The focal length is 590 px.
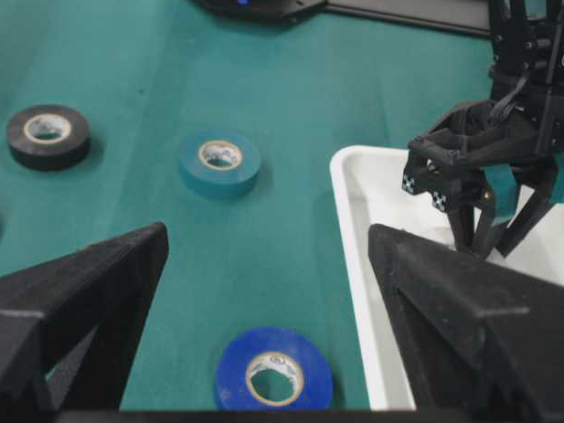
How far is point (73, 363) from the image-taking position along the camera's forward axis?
121mm

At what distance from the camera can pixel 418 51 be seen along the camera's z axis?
711mm

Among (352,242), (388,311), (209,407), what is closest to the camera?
(388,311)

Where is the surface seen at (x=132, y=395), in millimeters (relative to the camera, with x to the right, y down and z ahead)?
(-90, 110, 356)

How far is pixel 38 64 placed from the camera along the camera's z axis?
56.7 centimetres

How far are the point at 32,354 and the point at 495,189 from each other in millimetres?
347

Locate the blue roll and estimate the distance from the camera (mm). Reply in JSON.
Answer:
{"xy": [274, 375], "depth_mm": 373}

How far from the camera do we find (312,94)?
610 millimetres

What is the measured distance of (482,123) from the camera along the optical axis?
1.289 ft

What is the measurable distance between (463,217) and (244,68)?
30.3 centimetres

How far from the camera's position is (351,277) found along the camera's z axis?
15.98 inches

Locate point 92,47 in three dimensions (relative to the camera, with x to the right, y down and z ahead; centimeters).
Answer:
(-19.1, -16.5, 60.0)

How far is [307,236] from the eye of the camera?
1.542ft

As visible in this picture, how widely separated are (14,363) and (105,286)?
0.033m

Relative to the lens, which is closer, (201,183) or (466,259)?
(466,259)

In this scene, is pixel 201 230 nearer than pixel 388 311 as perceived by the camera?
No

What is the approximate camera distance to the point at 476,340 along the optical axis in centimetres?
9.0

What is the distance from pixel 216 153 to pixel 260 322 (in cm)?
16.4
